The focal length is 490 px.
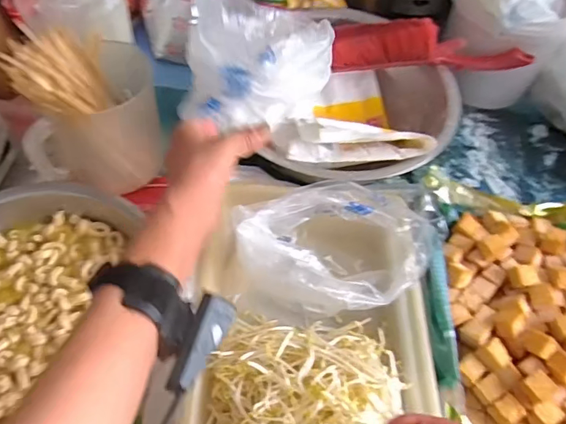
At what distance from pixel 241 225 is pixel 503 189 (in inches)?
19.20

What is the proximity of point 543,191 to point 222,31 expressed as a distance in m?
0.58

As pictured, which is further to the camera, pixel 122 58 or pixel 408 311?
pixel 122 58

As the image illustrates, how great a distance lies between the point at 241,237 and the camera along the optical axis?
55.1cm

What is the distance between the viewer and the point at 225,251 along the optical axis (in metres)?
0.67

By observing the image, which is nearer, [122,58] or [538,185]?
[122,58]

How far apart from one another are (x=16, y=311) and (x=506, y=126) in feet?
2.70

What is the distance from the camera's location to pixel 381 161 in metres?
0.69

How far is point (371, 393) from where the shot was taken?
1.676 feet

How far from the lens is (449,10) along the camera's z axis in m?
0.86

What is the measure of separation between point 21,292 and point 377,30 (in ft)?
2.11

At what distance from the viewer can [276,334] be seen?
1.840 feet

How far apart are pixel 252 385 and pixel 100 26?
61.1 cm

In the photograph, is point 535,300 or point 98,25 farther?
point 98,25

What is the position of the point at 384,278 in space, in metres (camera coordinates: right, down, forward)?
(0.128, 0.083, 0.623)

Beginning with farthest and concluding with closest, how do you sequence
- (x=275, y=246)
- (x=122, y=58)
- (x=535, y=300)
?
(x=122, y=58), (x=535, y=300), (x=275, y=246)

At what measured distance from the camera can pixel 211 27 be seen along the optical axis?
0.55 m

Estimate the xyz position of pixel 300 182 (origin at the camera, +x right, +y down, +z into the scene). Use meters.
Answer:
(0.024, -0.044, 0.708)

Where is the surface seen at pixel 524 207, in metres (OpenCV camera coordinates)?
(0.346, -0.007, 0.718)

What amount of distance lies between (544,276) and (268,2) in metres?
0.63

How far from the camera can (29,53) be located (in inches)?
24.74

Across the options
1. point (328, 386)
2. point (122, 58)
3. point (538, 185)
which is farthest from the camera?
point (538, 185)

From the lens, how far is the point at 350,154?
0.70 m
